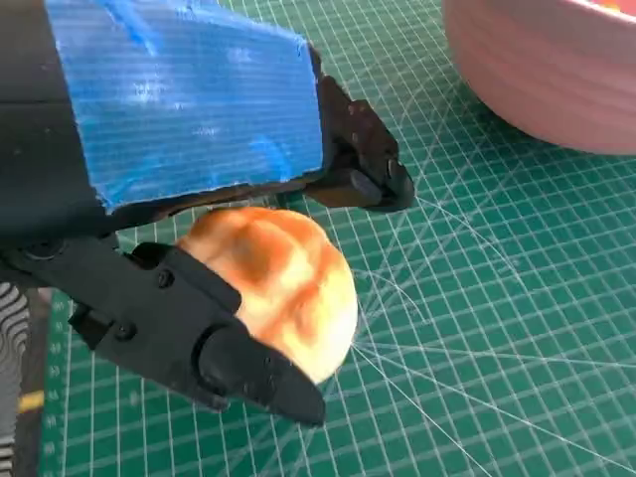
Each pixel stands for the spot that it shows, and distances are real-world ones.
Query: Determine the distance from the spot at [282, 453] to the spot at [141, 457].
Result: 2.0 inches
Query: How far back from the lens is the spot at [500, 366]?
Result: 6.2 inches
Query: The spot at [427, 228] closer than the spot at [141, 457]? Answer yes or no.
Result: no
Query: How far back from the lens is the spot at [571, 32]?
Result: 5.4 inches
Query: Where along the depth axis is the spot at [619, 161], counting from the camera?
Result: 8.5 inches
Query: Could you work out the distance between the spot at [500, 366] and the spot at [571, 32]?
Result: 5.1 inches
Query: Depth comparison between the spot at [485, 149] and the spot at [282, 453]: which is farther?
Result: the spot at [485, 149]
